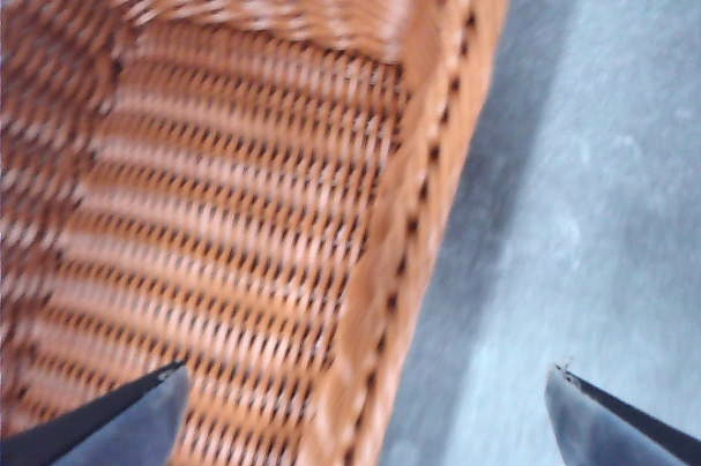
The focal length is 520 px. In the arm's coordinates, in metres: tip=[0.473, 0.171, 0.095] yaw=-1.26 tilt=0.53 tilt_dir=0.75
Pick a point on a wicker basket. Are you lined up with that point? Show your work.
Wicker basket: at (232, 170)
Spot straight below the gripper: (380, 374)
Offset right in the picture: about -0.070 m
Offset up in the picture: about 0.073 m
Picture right, in the arm's axes = (cos(yaw), sin(yaw)) = (cos(-1.26), sin(-1.26)) = (0.306, -0.952)
Picture up, in the arm's axes = (-sin(yaw), cos(yaw)) = (0.952, 0.306)
Move = offset right * picture right + offset up * picture up = -0.070 * (0.306, -0.952) + 0.073 * (0.952, 0.306) = (0.048, 0.089) m
New position = tip + move = (0.473, 0.171) + (0.048, 0.089) = (0.521, 0.260) m
Length of the move = sqrt(0.048^2 + 0.089^2) = 0.101 m
Lined up (within 0.02 m)? 0.101 >= 0.02, so no
